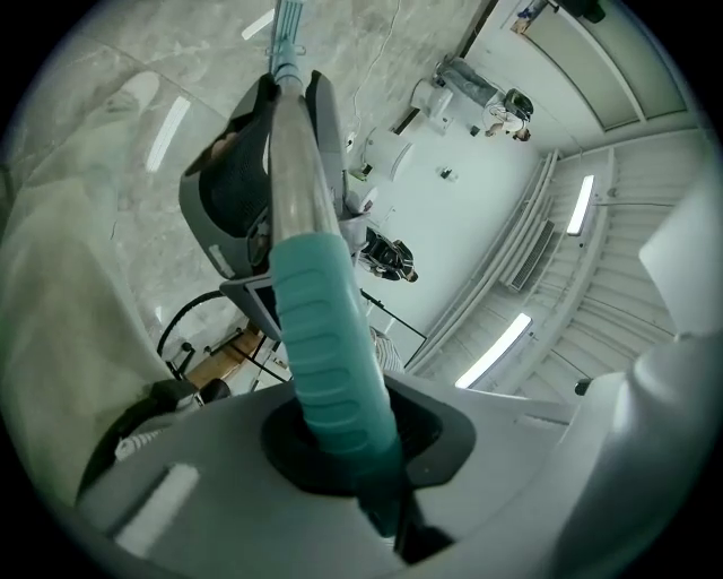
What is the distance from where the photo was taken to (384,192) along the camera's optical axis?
2.339m

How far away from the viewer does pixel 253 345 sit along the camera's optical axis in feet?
5.789

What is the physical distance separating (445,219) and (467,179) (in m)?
0.791

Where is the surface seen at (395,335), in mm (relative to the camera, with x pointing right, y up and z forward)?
(328, -459, 1588)

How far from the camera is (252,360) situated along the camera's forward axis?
1.473m

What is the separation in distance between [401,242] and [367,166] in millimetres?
1197

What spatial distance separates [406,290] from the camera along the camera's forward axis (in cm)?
279.0

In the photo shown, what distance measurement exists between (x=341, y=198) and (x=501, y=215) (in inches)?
136.85

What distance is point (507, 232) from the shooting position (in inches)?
92.19

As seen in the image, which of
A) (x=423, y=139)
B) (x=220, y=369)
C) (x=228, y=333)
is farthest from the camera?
(x=423, y=139)

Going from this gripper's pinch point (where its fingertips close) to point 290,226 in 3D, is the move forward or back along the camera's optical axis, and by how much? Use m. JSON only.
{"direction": "back", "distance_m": 0.061}

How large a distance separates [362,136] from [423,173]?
1.155 metres

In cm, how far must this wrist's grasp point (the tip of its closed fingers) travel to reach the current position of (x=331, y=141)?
16.2

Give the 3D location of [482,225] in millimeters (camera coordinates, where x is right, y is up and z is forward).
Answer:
(2026, 1040, 2413)

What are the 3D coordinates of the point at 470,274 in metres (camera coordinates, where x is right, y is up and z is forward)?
(1.893, 0.234, 2.675)

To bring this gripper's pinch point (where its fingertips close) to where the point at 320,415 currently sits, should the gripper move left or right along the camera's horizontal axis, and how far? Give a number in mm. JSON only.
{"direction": "left", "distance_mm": 24}

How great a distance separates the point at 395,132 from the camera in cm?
205.2

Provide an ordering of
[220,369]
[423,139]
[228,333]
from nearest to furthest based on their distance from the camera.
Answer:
[220,369] < [228,333] < [423,139]

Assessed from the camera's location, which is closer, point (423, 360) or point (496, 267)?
point (496, 267)

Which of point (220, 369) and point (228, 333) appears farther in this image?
point (228, 333)

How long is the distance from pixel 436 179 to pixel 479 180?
0.778 m

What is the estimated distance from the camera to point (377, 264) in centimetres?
207.7

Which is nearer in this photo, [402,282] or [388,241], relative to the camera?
[388,241]

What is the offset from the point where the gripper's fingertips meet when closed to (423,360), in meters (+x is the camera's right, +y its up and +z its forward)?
(1.062, -1.215, 2.644)

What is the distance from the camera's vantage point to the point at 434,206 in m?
2.372

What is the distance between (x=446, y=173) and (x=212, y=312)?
3372mm

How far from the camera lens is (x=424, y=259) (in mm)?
2628
